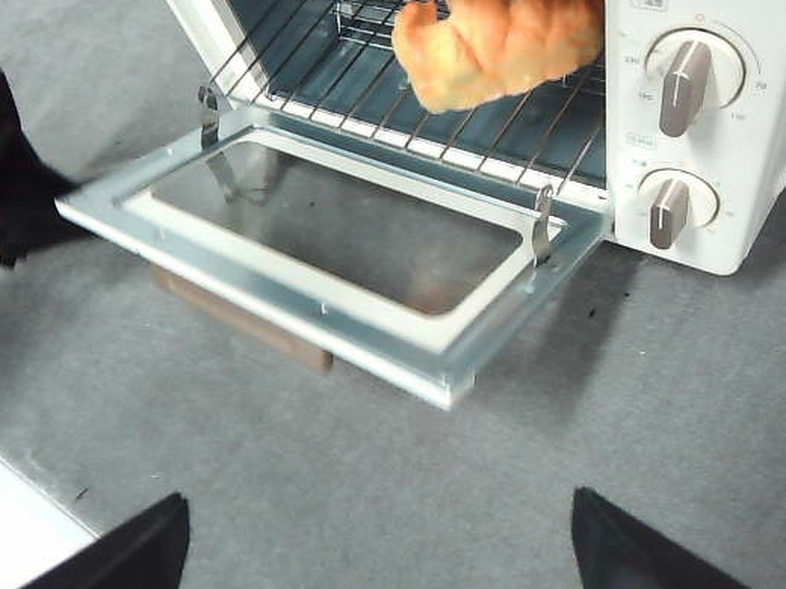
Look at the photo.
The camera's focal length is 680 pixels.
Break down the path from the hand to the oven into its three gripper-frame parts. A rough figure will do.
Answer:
Move the gripper 16 centimetres right, 4 centimetres up and 19 centimetres forward.
